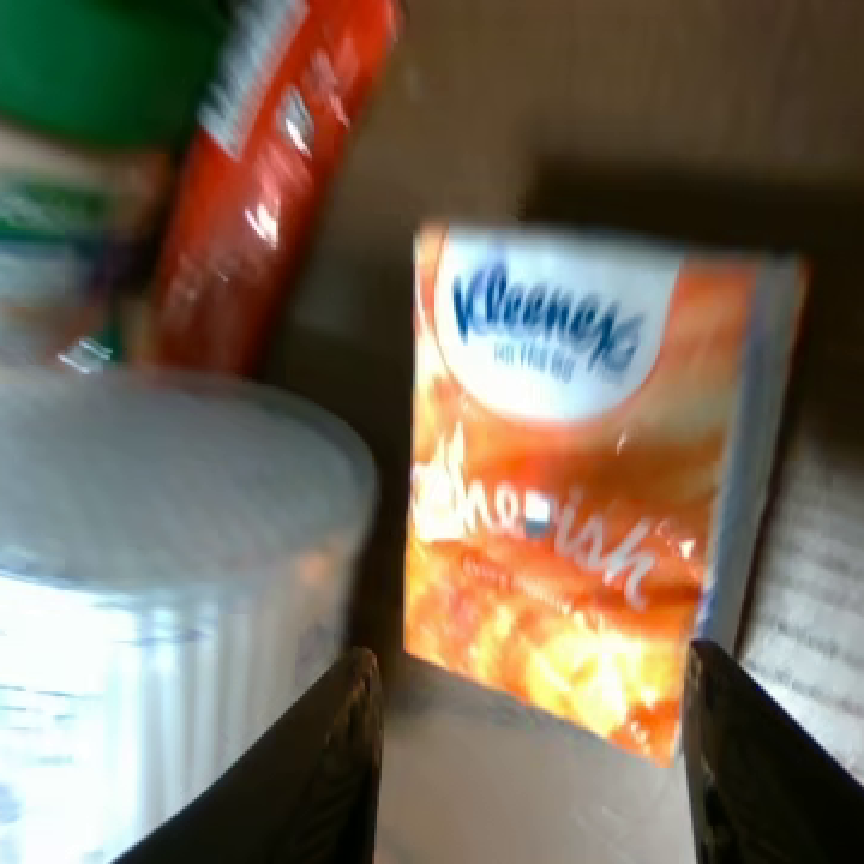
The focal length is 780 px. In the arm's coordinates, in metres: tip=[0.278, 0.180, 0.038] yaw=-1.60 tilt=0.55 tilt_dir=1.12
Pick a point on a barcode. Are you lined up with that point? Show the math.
Barcode: pixel (262, 61)
Spot straight below the gripper: (593, 640)
Error right in the picture ≈ -0.077 m
Error up in the picture ≈ 0.091 m
Picture right, in the arm's axes = (cos(yaw), sin(yaw)) = (cos(-1.60), sin(-1.60)) = (-0.029, -1.000)
Picture up, in the arm's axes = (-sin(yaw), cos(yaw)) = (1.000, -0.029)
Move = error right · picture right + error up · picture up = -0.077 · (-0.029, -1.000) + 0.091 · (1.000, -0.029) = (0.093, 0.074) m
Target = tip + move = (0.278, 0.180) + (0.093, 0.074) = (0.371, 0.254) m
Distance to move = √(0.093² + 0.074²) = 0.119 m
Lined up (within 0.02 m)? 0.119 ≥ 0.02, so no
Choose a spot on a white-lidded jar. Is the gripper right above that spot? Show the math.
White-lidded jar: pixel (118, 514)
Spot straight below the gripper: (593, 640)
Error right in the picture ≈ -0.068 m
Error up in the picture ≈ 0.016 m
Picture right, in the arm's axes = (cos(yaw), sin(yaw)) = (cos(-1.60), sin(-1.60)) = (-0.029, -1.000)
Picture up, in the arm's axes = (-sin(yaw), cos(yaw)) = (1.000, -0.029)
Move = error right · picture right + error up · picture up = -0.068 · (-0.029, -1.000) + 0.016 · (1.000, -0.029) = (0.018, 0.068) m
Target = tip + move = (0.278, 0.180) + (0.018, 0.068) = (0.296, 0.248) m
Distance to move = √(0.018² + 0.068²) = 0.070 m
Lined up (within 0.02 m)? 0.070 ≥ 0.02, so no
